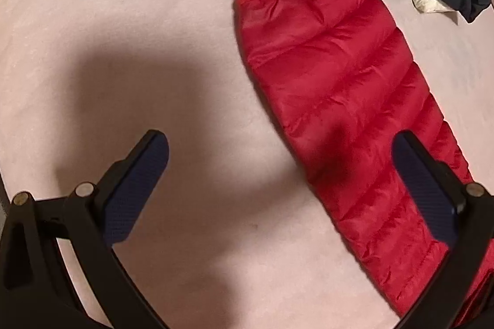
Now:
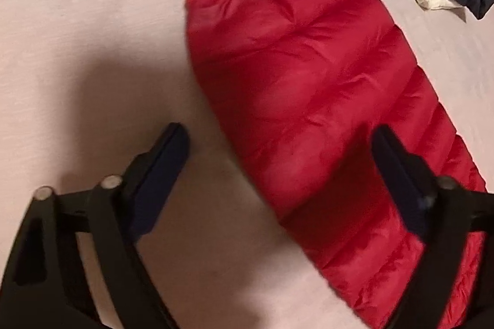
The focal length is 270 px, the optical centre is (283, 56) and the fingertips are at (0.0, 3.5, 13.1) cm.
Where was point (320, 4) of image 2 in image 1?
[342, 11]
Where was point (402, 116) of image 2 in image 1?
[400, 101]
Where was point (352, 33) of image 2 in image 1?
[365, 34]
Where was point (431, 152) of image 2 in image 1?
[422, 132]
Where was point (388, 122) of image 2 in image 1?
[390, 105]
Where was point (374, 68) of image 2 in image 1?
[380, 62]
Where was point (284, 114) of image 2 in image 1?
[316, 94]
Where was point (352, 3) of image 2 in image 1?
[365, 10]
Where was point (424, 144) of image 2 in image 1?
[416, 125]
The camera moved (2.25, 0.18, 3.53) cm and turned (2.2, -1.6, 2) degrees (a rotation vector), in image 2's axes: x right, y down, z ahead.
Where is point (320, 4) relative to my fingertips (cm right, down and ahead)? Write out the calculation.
In image 1: (342, 11)
Lens distortion: small
Corrected for the turn = (342, 11) rotated by (-2.2, 1.6, -2) degrees = (348, 19)
Shift in x = 348 - 320 = 28 px
Pixels from centre = 348 - 283 = 65 px
Depth = (focal length × move right - pixels from centre × move ahead) / shift = (270 × 2.25 - 65 × 3.53) / 28 = (607.5 - 229.45) / 28 = 378.05 / 28 = 13.5 cm
Right of the camera = (x - centre x) × depth / focal length = (320 - 283) × 13.5 / 270 = 1.9 cm
Down from the camera = (y - centre y) × depth / focal length = (4 - 56) × 13.5 / 270 = -2.6 cm
Offset = (right, down, depth) - fingertips = (1.9, -2.6, 13.5) - (0.0, 3.5, 13.1) = (1.9, -6.1, 0.4) cm
Is that point where the fingertips would close? no
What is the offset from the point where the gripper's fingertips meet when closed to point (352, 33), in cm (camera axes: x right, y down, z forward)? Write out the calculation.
In image 1: (365, 34)
Lens distortion: too large to triangulate
Depth by eye ≈ 13.8 cm
Right of the camera = (x - centre x) × depth / focal length = (352 - 283) × 13.8 / 270 = 3.5 cm
Down from the camera = (y - centre y) × depth / focal length = (33 - 56) × 13.8 / 270 = -1.2 cm
Offset = (right, down, depth) - fingertips = (3.5, -1.2, 13.8) - (0.0, 3.5, 13.1) = (3.5, -4.7, 0.7) cm
Is that point where the fingertips would close? no
